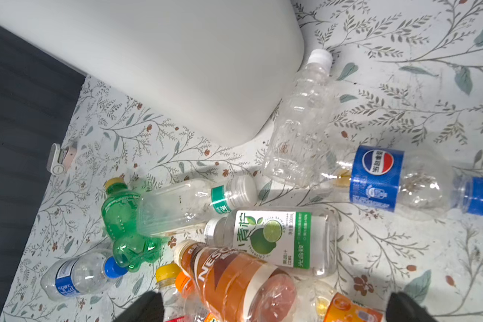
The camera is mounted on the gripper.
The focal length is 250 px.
Is the gripper's horizontal pixel coordinate smaller or larger than the blue-labelled bottle near [394, 181]'s, when x is measured from the right edge of the camera image?
larger
With x counting up from the image's left edge, would assigning the blue-labelled bottle near [394, 181]'s x to the brown bottle near [240, 288] by mistake give an x that is too large or too small?
too large
